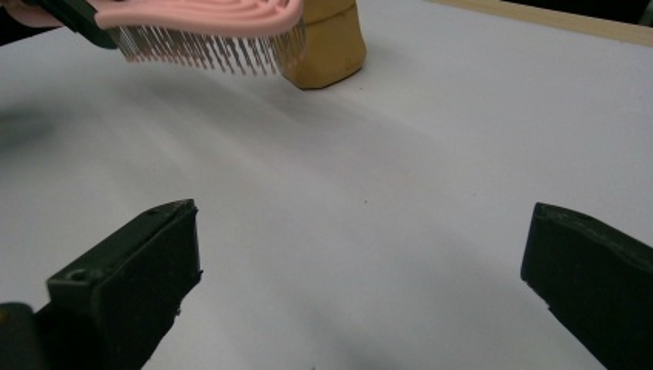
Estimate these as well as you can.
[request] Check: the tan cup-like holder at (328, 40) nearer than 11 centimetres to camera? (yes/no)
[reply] no
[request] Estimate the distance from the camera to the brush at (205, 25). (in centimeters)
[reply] 16.4 centimetres
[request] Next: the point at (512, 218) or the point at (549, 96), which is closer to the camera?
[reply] the point at (512, 218)
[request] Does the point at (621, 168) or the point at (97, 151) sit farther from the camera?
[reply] the point at (97, 151)
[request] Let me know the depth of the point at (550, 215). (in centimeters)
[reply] 7.9 centimetres
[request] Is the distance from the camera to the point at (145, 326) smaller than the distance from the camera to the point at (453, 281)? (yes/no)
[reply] yes
